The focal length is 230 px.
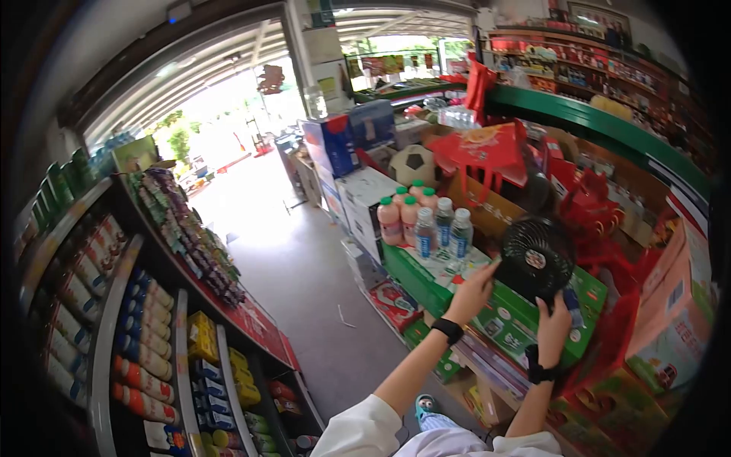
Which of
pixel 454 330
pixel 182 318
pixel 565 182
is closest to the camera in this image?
pixel 454 330

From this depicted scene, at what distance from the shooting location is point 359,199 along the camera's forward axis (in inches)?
32.30

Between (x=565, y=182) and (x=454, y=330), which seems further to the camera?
(x=565, y=182)

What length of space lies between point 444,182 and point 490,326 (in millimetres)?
597

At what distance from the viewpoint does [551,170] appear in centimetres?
67.0

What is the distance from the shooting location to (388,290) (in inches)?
58.76

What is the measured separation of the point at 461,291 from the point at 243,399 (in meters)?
0.902

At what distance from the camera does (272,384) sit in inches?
37.81

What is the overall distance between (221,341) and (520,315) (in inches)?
38.19

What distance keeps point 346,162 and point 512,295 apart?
768mm

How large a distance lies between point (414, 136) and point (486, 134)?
527 mm

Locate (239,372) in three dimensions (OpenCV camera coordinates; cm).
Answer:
(-56.5, 61.7, 74.7)

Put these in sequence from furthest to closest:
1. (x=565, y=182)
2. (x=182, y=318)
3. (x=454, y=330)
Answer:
(x=565, y=182) > (x=182, y=318) > (x=454, y=330)

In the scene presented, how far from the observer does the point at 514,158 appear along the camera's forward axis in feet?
2.103

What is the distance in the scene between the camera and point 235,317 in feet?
2.889

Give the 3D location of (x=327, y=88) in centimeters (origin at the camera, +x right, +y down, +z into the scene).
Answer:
(-48.0, -152.8, 219.4)

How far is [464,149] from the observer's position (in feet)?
2.618

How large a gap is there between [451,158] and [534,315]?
22.86 inches

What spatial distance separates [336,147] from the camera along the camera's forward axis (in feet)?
2.800

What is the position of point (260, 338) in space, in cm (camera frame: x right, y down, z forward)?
(-57.7, 57.1, 102.8)

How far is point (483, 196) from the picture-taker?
2.299 feet

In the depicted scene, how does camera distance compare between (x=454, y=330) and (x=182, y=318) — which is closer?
(x=454, y=330)
